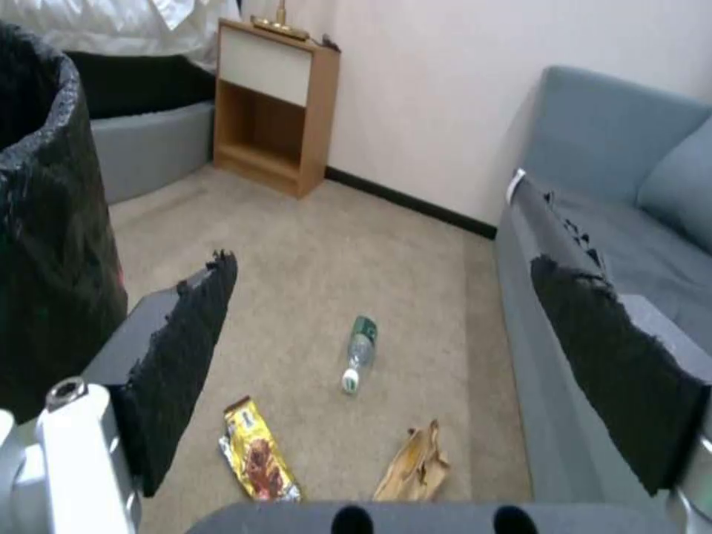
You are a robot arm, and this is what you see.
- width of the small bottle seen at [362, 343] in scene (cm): 5.9
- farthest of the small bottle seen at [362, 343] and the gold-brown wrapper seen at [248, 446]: small bottle
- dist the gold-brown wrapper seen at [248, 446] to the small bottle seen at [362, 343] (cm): 28.8
